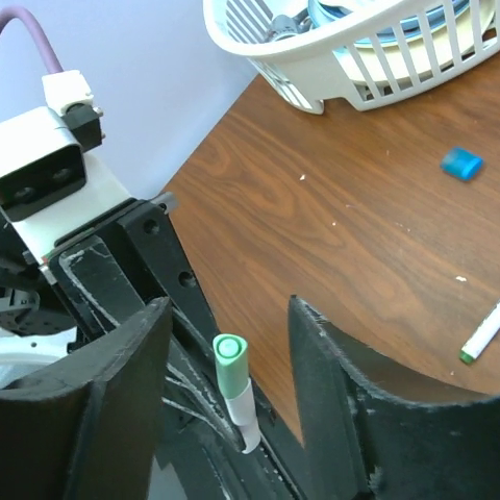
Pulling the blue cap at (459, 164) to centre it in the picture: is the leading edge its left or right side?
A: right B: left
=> B
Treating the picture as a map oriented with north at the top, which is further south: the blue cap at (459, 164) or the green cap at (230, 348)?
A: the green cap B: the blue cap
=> A
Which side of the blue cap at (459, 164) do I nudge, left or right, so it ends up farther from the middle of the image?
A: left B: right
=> A
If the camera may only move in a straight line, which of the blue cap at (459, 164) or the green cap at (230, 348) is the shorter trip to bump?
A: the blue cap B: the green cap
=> B
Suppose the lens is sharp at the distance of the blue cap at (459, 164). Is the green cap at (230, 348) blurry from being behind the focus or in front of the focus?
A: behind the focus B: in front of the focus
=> B
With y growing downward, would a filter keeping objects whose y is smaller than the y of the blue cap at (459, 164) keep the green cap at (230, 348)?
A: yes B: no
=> B
